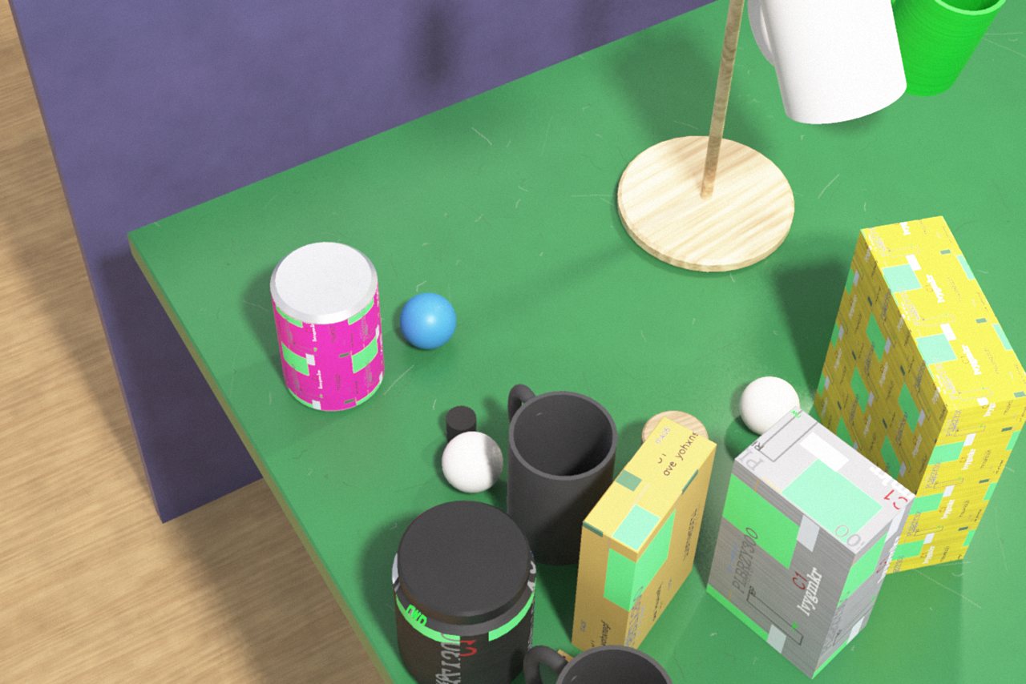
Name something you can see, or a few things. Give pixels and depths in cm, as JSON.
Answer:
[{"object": "box", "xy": [923, 384], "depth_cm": 100.0}]

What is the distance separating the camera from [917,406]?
1.016 meters

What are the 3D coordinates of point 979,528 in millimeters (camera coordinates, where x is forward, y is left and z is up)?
(1146, -325, -130)

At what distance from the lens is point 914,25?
112.7 centimetres

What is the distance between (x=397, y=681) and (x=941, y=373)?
0.397 m

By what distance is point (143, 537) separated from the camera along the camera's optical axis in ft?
6.126

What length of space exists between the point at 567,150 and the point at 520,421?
0.361 meters

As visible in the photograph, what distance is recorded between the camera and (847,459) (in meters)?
0.985

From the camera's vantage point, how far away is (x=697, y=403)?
3.964ft

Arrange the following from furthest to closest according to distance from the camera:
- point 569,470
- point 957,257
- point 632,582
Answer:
point 569,470
point 957,257
point 632,582

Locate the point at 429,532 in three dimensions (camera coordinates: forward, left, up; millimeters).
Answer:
(1007, 51, -117)

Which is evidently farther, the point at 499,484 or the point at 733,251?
the point at 733,251

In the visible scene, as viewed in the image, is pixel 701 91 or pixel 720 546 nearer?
pixel 720 546

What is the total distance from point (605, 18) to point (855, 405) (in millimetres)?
668

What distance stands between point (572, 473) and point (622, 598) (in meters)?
0.165

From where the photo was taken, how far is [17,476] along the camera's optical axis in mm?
1914

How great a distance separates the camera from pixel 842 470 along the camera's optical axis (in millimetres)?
980

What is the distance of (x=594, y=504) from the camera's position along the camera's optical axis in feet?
3.522
